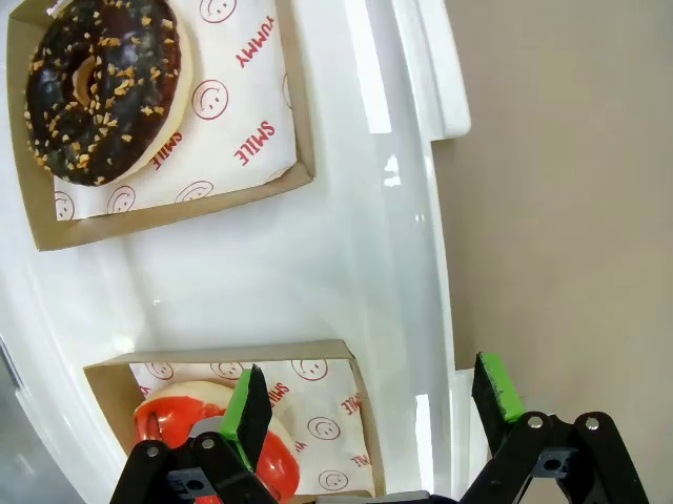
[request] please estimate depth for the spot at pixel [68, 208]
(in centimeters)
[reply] 15.6cm, roughly.
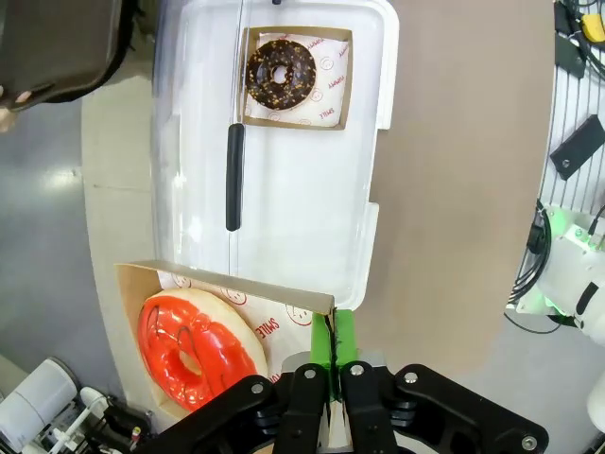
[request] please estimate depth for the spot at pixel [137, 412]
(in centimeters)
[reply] 209.0cm, roughly.
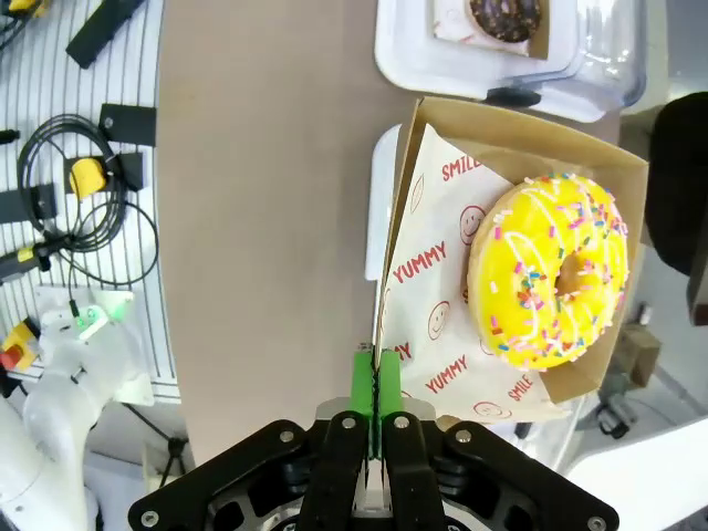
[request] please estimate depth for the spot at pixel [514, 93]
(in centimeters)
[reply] 35.7cm, roughly.
